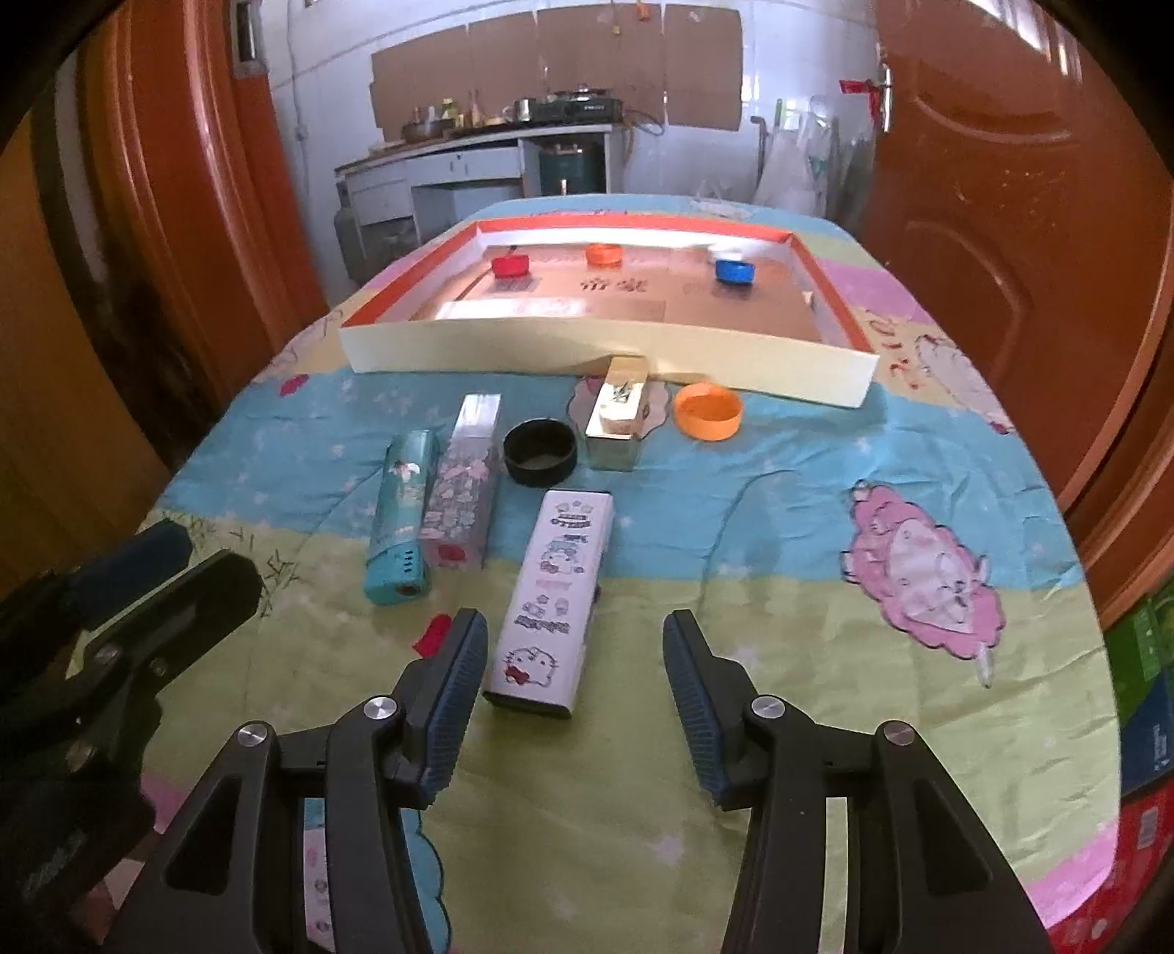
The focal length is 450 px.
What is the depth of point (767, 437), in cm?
18.7
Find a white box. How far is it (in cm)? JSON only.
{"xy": [536, 671], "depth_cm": 12.0}
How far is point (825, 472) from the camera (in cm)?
17.3
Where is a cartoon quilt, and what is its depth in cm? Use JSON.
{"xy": [882, 558], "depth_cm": 14.4}
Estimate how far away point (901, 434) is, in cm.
18.6
